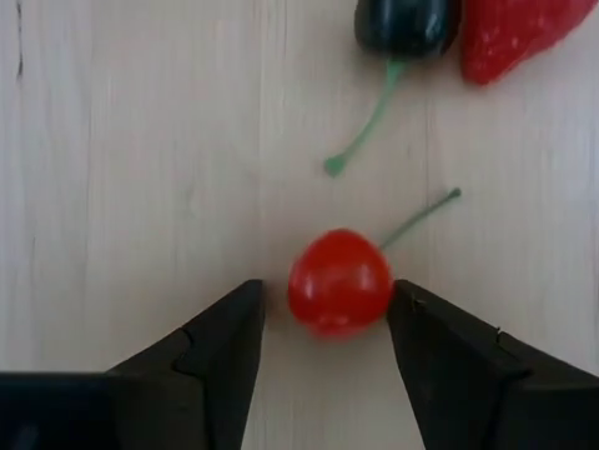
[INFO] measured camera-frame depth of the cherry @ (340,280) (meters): 0.094
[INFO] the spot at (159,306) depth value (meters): 0.108
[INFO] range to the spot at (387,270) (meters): 0.100
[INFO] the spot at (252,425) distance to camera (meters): 0.107
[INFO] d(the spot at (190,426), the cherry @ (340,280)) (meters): 0.051
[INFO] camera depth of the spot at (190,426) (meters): 0.050
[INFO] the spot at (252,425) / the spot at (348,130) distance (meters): 0.085
